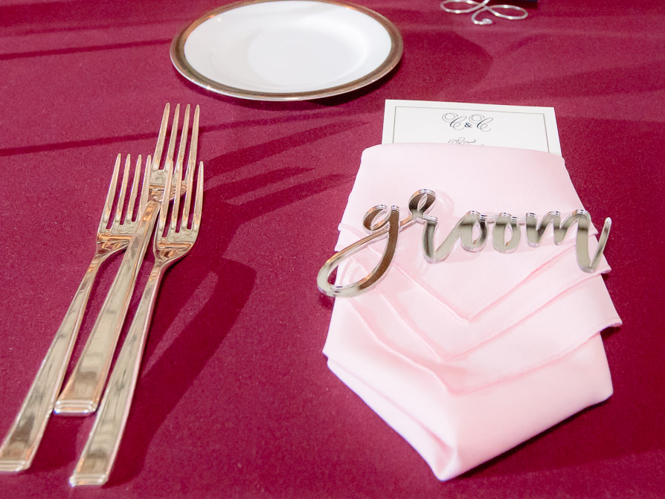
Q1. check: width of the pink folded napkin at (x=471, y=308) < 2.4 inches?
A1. Nope.

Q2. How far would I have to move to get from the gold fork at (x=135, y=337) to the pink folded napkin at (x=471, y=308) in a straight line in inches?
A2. 6.0

